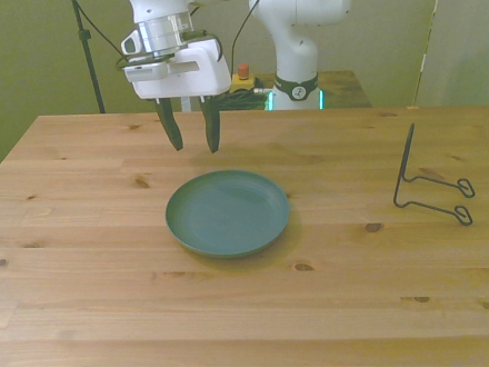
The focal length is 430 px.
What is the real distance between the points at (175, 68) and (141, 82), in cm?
9.1
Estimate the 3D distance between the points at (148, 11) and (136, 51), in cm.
8.1
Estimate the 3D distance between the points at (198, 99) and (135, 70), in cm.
13.8
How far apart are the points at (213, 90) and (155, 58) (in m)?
0.113
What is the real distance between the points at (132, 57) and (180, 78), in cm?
10.1
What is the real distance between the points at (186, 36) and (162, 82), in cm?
9.4
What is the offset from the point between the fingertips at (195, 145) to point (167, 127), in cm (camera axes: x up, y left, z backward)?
3.1, 4.9, -1.1
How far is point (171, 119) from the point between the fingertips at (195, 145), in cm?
6.2
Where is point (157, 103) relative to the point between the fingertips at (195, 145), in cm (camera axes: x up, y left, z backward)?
7.1, 6.5, -0.3
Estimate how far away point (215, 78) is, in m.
0.632
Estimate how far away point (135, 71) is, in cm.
73.9
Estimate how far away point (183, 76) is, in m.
0.669
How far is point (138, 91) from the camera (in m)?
0.756
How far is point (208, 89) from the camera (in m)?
0.647
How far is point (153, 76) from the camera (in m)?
0.715
